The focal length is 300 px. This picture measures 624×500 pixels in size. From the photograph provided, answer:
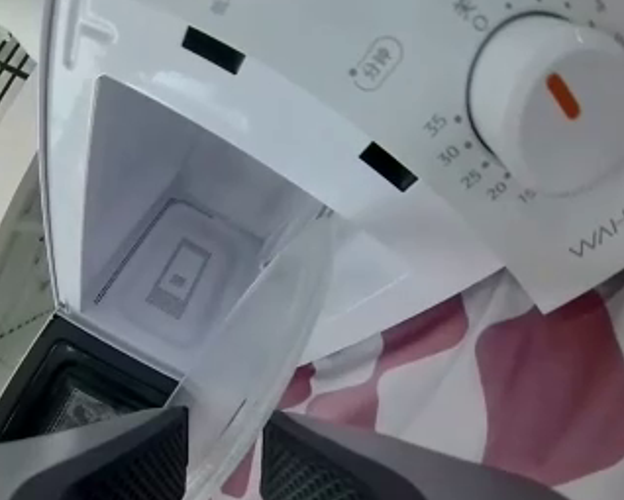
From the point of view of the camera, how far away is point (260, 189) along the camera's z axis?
430 millimetres

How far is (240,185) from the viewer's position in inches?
16.86

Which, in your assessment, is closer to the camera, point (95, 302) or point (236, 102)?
point (236, 102)

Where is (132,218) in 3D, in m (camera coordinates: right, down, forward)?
(-0.203, -0.040, 0.300)

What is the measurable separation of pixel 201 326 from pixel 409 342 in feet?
0.926

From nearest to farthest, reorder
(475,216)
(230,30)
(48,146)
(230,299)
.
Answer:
1. (230,30)
2. (475,216)
3. (48,146)
4. (230,299)

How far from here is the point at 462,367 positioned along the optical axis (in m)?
0.156

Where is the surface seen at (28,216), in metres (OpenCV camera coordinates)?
(-2.295, -0.337, 1.741)

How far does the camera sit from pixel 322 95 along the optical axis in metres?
0.076

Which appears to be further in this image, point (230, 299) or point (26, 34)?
point (230, 299)

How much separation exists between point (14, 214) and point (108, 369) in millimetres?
2371

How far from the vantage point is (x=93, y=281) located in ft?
0.835

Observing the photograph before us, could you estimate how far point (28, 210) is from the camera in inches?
67.36

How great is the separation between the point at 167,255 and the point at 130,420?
1.159 ft

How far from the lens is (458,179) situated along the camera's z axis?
0.087 m

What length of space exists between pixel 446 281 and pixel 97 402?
359 mm

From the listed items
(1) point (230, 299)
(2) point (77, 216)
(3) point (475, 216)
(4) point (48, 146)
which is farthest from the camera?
(1) point (230, 299)

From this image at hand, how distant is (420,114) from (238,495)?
0.316m

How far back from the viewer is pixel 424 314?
197 millimetres

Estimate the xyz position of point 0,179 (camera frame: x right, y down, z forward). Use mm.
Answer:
(-2138, -578, 1355)

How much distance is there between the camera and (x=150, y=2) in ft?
0.190

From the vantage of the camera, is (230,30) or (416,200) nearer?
(230,30)

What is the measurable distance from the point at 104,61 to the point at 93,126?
0.119ft
